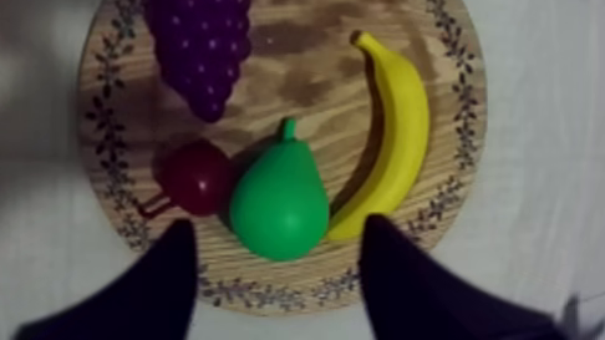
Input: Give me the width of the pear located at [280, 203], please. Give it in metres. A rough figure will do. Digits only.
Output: 0.07
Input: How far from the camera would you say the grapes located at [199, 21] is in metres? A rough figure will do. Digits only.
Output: 0.30
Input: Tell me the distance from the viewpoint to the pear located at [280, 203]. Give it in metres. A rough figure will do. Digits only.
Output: 0.31
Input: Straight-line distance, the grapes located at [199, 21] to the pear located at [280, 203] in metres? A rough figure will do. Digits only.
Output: 0.13
